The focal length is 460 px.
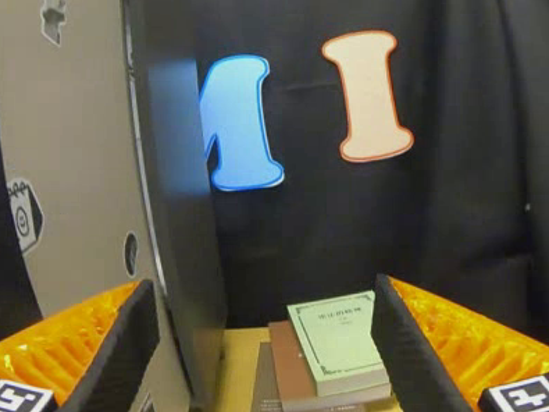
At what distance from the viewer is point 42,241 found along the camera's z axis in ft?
0.748

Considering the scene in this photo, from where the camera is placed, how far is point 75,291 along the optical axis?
26.3cm

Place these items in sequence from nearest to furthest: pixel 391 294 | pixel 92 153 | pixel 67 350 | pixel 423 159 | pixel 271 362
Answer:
1. pixel 67 350
2. pixel 391 294
3. pixel 92 153
4. pixel 271 362
5. pixel 423 159

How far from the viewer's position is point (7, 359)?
9.8 cm

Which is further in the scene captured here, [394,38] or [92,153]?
[394,38]

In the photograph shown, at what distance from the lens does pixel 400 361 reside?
0.125m

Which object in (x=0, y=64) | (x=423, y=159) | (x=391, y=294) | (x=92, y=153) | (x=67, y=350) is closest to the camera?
(x=67, y=350)

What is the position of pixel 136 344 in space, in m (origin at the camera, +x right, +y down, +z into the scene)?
(-0.044, 0.055, 0.138)

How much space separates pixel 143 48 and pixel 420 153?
0.710 metres

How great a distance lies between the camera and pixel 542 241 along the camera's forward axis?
33.34 inches

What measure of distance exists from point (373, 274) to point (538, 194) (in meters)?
0.417

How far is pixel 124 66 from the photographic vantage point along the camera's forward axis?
0.374m

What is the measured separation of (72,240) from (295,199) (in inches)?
27.01

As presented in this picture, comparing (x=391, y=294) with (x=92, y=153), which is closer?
(x=391, y=294)

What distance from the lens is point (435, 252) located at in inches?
38.93

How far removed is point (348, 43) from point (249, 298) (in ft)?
2.181

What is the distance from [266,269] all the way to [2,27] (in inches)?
32.83

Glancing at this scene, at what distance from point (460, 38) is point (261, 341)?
835 millimetres

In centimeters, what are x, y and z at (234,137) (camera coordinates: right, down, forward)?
(-8.1, -15.6, 87.7)

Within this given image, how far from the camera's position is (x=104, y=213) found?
324mm

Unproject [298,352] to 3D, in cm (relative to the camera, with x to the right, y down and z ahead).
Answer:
(4.1, 29.0, 72.6)

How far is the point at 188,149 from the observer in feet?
1.845
